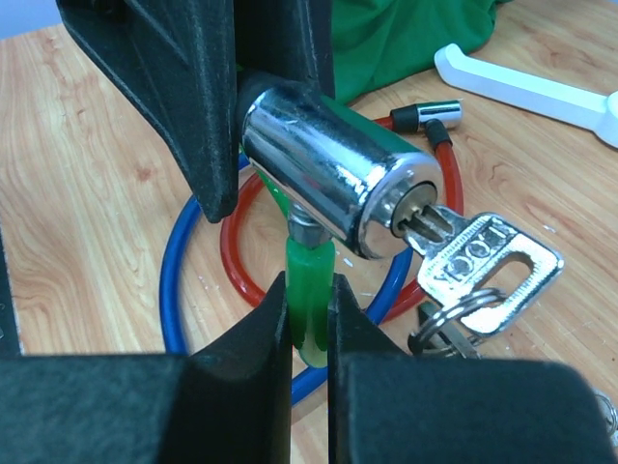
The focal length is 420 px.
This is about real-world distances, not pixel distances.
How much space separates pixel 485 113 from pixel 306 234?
1.159 ft

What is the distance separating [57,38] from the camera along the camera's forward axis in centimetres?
53.1

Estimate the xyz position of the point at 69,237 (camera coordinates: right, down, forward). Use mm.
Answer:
(-185, 4, 329)

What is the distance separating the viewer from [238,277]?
281mm

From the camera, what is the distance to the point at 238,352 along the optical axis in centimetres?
8.0

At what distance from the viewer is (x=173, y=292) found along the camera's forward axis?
27.8cm

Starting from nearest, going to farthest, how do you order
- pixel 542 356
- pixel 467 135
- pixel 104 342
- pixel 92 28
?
pixel 92 28
pixel 542 356
pixel 104 342
pixel 467 135

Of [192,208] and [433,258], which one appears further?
[192,208]

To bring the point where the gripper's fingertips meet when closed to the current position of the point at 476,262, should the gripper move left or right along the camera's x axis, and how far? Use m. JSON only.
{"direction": "right", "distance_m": 0.024}

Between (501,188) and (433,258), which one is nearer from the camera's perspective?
(433,258)

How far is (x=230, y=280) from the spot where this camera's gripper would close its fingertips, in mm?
147

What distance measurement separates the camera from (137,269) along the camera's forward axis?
0.306m

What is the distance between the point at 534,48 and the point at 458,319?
49.4cm

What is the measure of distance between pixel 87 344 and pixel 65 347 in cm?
1.4

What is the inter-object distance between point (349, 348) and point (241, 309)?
0.206 meters

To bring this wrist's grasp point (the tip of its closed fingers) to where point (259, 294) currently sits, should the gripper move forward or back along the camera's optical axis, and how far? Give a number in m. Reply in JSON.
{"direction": "forward", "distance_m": 0.125}

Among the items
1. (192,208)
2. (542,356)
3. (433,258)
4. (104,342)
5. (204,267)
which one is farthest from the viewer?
(192,208)

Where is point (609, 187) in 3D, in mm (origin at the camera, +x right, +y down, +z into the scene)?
(241, -36, 316)

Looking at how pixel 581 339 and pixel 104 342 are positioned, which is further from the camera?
pixel 104 342

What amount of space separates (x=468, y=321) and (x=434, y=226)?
17 millimetres

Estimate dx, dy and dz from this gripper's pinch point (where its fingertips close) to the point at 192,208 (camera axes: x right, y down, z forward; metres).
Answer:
(-0.091, -0.037, 0.173)

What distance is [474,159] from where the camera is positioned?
1.137ft

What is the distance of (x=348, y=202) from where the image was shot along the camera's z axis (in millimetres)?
71

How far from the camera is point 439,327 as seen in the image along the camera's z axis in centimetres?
6.4

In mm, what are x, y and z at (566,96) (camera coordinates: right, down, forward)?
(231, -121, 355)

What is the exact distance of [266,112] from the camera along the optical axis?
0.087 meters

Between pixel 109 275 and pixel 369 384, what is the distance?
31.0 cm
